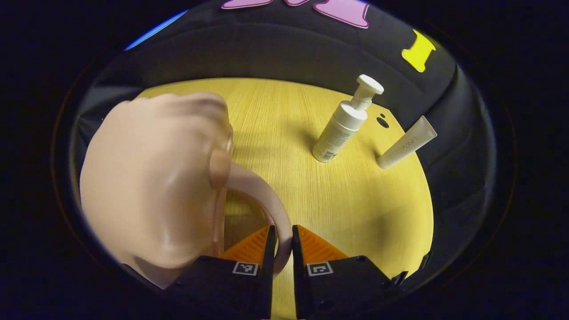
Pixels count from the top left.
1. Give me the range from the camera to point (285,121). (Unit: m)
Approximately 0.31 m.
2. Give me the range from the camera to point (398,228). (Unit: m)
Approximately 0.22 m.
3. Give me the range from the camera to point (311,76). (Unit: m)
Approximately 0.38 m.
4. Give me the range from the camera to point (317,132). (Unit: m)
Approximately 0.31 m.
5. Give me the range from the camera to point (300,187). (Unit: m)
Approximately 0.24 m.
